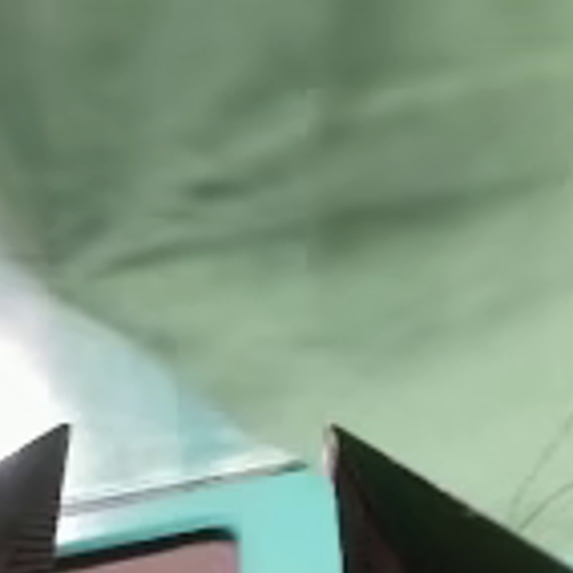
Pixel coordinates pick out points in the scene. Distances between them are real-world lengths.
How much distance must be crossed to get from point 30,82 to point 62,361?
2.41 inches

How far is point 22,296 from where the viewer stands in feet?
0.588

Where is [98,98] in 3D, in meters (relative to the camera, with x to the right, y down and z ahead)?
(-0.031, -0.031, 0.158)

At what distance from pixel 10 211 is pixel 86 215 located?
14 mm

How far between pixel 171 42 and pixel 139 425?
8.9cm

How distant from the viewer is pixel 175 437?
0.703 ft

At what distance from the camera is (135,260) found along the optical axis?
0.593ft

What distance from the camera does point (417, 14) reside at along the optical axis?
165 mm

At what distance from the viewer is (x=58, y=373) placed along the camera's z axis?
193mm

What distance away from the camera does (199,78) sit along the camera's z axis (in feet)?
0.529

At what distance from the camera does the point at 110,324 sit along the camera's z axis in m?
0.189

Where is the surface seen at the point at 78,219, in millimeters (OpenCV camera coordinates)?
(-37, -12, 172)

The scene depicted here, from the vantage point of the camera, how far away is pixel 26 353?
188 mm

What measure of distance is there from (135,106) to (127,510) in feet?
0.344

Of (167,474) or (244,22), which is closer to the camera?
(244,22)

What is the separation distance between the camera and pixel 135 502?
0.735 ft

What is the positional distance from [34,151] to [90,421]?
67mm

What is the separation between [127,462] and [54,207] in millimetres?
70

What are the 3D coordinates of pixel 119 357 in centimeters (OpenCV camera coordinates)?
(-3.4, 1.4, 19.5)
